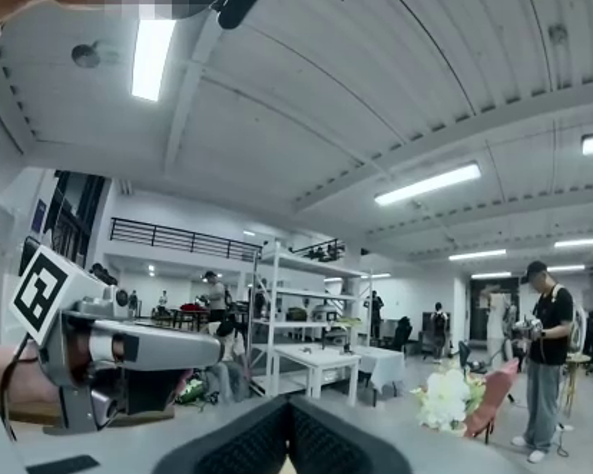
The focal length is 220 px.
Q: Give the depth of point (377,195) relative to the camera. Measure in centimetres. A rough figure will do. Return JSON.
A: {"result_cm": 263}
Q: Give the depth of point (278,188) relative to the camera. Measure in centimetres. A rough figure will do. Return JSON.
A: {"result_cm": 331}
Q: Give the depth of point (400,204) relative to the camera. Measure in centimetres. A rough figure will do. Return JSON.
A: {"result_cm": 347}
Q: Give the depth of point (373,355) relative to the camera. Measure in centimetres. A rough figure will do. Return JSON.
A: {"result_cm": 244}
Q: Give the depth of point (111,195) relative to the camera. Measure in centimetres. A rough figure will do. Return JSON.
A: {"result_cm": 595}
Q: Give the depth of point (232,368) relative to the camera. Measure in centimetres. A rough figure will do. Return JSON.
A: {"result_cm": 232}
